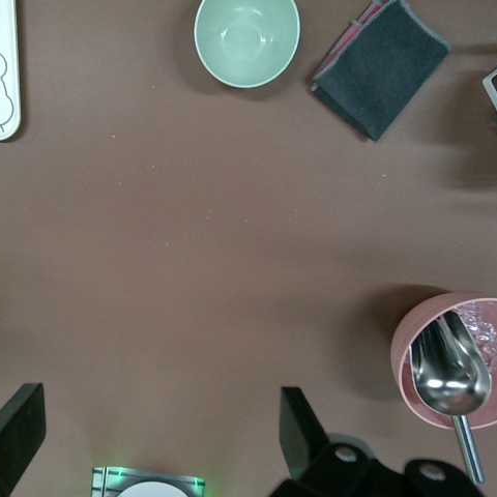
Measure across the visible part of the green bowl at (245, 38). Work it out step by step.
Actual size ≈ 11.9 cm
Opposite edges: (196, 44), (297, 44)
Size in the image = 297 - 196 = 101 px
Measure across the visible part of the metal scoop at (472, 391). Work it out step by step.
Actual size ≈ 8.1 cm
Opposite edges: (439, 412), (491, 380)
Size in the image = sqrt((491 - 439)^2 + (412 - 380)^2) = 61 px
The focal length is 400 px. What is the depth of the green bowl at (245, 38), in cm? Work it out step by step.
Depth = focal length * actual size / size in the image = 400 * 11.9 / 101 = 47.1 cm
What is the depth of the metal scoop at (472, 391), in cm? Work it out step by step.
Depth = focal length * actual size / size in the image = 400 * 8.1 / 61 = 53.1 cm
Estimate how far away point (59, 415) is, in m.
0.66
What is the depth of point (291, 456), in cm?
13.0
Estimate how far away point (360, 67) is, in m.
0.50
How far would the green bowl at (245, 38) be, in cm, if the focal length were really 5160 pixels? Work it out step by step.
Depth = focal length * actual size / size in the image = 5160 * 11.9 / 101 = 608.0 cm
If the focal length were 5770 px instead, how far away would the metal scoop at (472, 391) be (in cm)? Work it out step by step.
Depth = focal length * actual size / size in the image = 5770 * 8.1 / 61 = 766.2 cm
